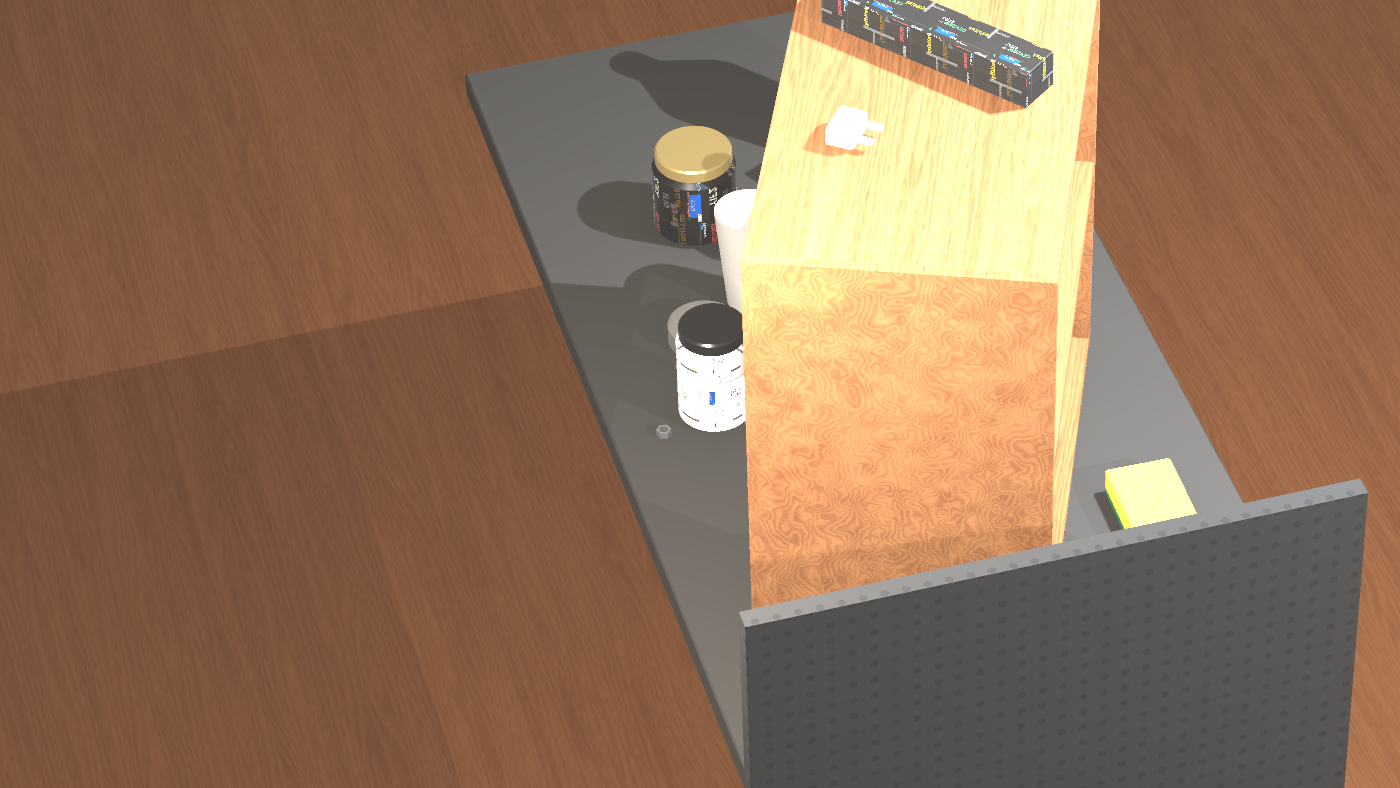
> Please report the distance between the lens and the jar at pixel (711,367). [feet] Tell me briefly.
Approximately 15.4ft.
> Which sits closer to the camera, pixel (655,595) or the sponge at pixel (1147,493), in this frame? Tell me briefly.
The sponge at pixel (1147,493) is nearer.
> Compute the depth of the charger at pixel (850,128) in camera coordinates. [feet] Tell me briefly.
Approximately 14.2ft.
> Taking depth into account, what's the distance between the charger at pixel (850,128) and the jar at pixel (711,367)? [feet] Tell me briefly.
approx 1.4ft
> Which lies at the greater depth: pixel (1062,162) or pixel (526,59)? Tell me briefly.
Pixel (526,59) is further away.
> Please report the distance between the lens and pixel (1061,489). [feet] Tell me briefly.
Maybe 15.3ft.
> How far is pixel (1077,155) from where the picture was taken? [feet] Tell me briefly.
Maybe 15.3ft.
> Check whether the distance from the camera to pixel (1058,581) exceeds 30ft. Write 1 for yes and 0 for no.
0
